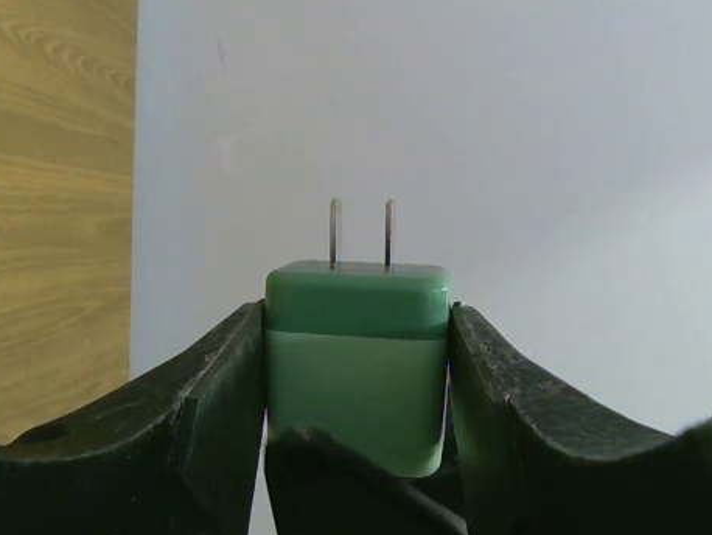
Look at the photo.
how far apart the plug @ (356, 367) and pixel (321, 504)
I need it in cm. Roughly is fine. The vector from the plug @ (356, 367) to pixel (321, 504) has a length of 3 centimeters.
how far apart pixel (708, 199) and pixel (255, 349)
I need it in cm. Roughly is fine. The vector from pixel (708, 199) to pixel (255, 349) has a length of 65 centimeters.
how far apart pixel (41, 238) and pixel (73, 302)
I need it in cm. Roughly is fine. The vector from pixel (41, 238) to pixel (73, 302) has a length of 7 centimeters.
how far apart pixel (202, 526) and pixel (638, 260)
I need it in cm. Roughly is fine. The vector from pixel (202, 526) to pixel (638, 260) has a length of 64 centimeters.
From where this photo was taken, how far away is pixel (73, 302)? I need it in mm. The estimated depth of pixel (73, 302) from the camera is 528 millimeters.
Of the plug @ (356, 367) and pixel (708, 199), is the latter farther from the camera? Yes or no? yes
